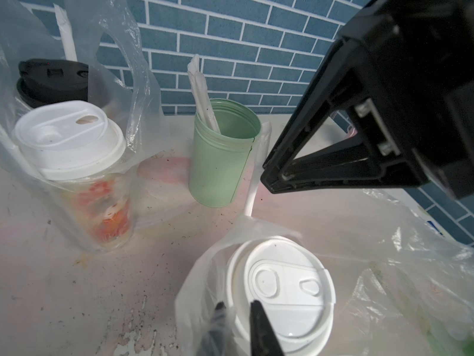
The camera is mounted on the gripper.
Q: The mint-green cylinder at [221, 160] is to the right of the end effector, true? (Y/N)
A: N
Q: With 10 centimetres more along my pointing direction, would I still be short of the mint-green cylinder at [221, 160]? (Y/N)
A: Y
